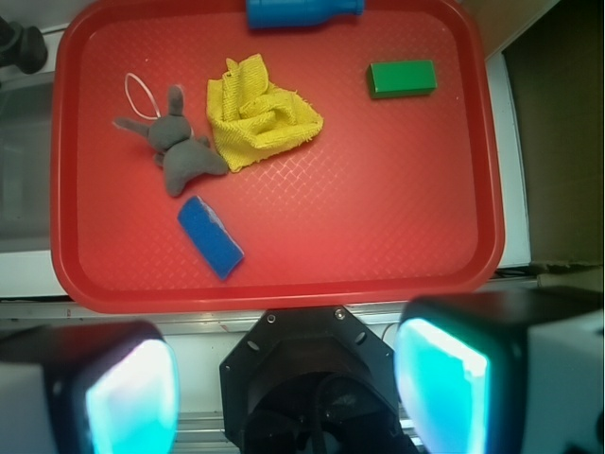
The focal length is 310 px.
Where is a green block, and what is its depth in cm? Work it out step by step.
Position in the image: (391, 79)
Endpoints: (368, 81), (435, 77)
Size in pixels = sqrt((435 - 368)^2 + (81 - 77)^2) = 67 px
Physical size ≈ 6.5 cm
Distance from the camera = focal length * physical size / size in pixels = 310 * 6.5 / 67 = 30.1 cm
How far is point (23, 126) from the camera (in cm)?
28.9
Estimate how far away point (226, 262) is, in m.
0.271
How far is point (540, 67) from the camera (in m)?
0.267
